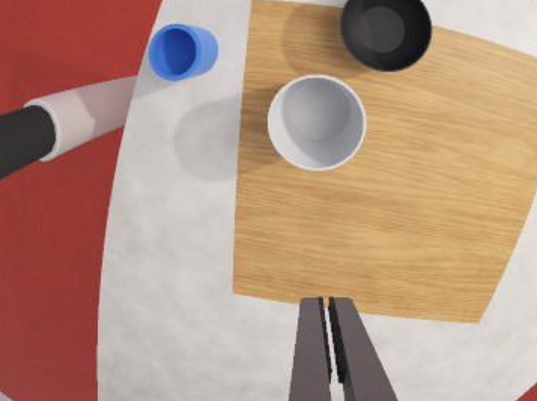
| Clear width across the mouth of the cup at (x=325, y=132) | 8 centimeters |
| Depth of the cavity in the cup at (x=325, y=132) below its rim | 8 centimeters |
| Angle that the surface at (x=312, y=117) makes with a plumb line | 90° |
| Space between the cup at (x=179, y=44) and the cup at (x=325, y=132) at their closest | 8 centimeters |
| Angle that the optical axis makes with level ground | 64° |
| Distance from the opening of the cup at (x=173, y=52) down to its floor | 5 centimeters |
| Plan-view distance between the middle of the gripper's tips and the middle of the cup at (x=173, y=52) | 17 centimeters |
